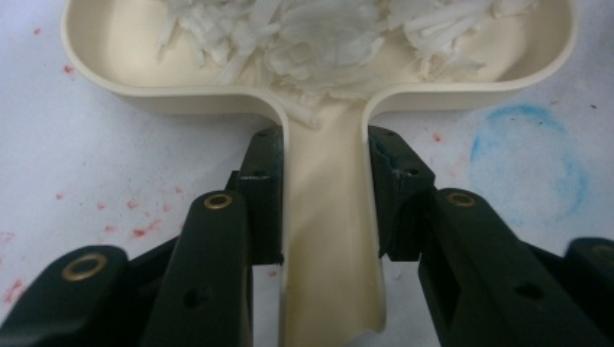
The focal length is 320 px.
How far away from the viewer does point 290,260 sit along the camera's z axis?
0.316ft

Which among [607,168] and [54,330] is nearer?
[54,330]

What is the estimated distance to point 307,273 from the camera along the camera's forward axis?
9.6 centimetres

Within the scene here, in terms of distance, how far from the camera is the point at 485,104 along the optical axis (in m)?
0.10

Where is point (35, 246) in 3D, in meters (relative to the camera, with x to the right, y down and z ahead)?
(-0.106, 0.028, 0.122)

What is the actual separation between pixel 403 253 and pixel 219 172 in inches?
3.07

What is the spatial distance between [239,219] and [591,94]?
0.494 feet

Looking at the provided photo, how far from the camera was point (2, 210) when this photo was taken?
0.12 meters

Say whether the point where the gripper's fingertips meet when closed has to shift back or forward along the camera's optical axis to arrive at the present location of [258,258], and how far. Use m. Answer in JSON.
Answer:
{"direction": "back", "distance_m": 0.030}

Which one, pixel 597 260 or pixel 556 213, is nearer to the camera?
pixel 597 260

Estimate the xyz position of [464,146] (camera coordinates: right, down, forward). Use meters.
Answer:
(0.063, -0.011, 0.125)

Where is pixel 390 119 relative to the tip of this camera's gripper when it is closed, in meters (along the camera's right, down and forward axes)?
(0.027, -0.016, 0.014)

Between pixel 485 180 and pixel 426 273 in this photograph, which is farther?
pixel 485 180

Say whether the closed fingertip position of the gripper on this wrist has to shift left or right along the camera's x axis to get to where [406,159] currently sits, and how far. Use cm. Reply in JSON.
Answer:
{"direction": "right", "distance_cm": 2.0}

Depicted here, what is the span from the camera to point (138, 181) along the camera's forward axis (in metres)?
0.12

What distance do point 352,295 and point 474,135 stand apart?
0.08 metres

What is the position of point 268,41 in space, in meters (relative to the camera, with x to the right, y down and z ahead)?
(-0.012, -0.042, 0.099)

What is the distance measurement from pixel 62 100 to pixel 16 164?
0.103 feet

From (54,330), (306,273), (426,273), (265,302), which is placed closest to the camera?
(54,330)

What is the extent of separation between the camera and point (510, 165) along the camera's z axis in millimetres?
123

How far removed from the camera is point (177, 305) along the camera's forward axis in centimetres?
4.5

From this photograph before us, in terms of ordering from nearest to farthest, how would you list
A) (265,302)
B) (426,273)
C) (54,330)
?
(54,330) < (426,273) < (265,302)

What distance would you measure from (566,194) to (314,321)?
0.357 feet

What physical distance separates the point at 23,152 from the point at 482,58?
0.595 ft

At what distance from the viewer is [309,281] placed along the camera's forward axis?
0.10 metres

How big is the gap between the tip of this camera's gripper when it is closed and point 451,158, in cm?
5.5

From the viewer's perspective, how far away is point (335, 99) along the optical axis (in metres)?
0.11
